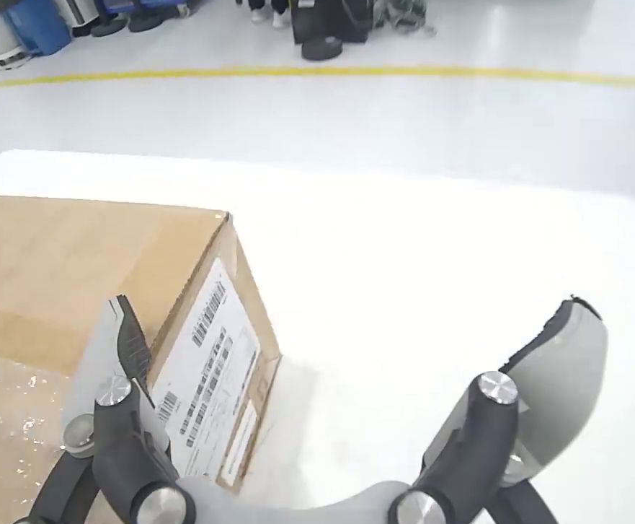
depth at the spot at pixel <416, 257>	0.4 m.
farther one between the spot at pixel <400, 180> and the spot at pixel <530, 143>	The spot at pixel <530, 143>.
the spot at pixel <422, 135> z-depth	1.5 m.
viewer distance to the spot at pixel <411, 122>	1.5 m.
